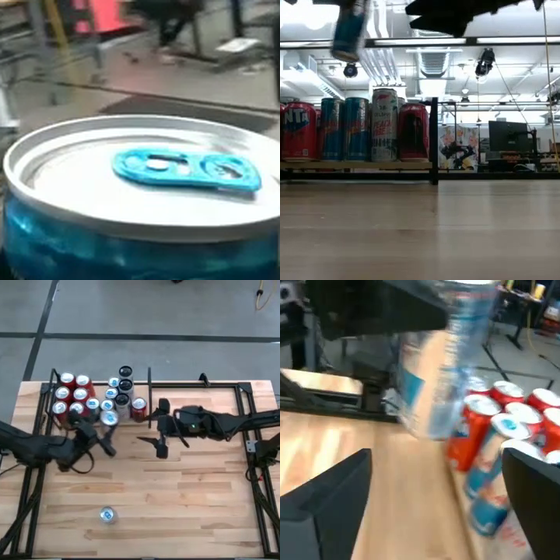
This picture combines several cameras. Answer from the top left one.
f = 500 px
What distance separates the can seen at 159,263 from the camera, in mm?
66
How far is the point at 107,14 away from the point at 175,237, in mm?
5449
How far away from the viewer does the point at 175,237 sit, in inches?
2.6
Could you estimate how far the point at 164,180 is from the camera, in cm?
7.9
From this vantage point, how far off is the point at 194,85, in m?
4.307
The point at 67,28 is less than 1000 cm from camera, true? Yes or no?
yes
